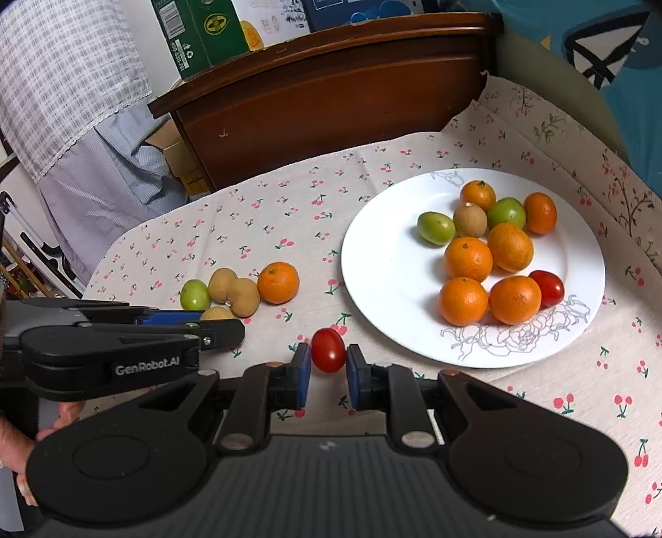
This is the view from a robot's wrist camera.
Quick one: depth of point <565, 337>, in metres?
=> About 0.134 metres from the camera.
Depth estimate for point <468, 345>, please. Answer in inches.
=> 6.1 inches or so.
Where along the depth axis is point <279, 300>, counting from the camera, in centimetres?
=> Its depth is about 22.7 centimetres.
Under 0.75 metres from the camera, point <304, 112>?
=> yep
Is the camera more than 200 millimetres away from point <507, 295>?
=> nope
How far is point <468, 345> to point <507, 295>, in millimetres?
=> Somewhere around 36 millimetres.
